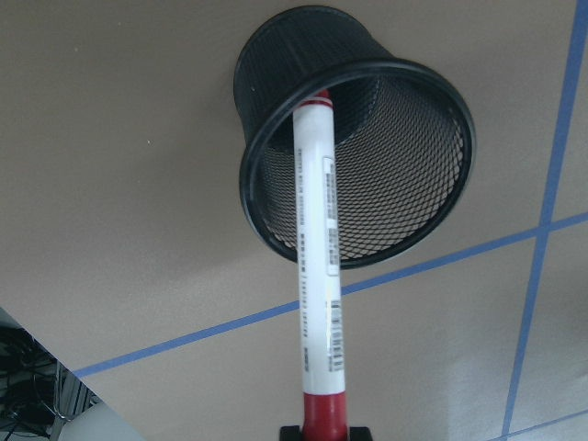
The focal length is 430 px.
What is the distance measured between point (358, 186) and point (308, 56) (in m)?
0.087

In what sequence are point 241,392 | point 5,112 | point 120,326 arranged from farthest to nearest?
1. point 241,392
2. point 120,326
3. point 5,112

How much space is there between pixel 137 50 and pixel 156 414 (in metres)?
0.354

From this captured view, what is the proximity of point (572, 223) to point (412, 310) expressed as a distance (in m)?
0.152

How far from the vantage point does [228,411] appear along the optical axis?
44.3cm

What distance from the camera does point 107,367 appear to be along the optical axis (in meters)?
0.370

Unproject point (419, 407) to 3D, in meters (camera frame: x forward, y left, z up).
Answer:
(0.506, -0.149, -0.220)

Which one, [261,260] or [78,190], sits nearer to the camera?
[78,190]

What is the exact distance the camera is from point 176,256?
307 mm

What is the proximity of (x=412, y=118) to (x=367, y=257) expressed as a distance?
0.233 feet

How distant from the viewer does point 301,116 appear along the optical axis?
151 millimetres

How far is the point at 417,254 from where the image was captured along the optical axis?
0.346 meters

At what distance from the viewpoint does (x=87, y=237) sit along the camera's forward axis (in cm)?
28.5

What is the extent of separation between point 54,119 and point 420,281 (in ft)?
0.966

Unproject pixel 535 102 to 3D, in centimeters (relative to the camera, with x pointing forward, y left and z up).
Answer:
(27.6, -15.6, 7.8)

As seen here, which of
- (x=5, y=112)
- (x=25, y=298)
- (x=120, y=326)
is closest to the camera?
(x=5, y=112)

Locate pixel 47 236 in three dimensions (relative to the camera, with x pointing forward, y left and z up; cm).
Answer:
(27.9, 16.2, -0.9)

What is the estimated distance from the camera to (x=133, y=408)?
41.4 centimetres

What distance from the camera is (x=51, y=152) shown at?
0.245 metres

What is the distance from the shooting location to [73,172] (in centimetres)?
25.5

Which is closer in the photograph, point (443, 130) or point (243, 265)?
point (443, 130)

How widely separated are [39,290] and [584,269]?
461mm
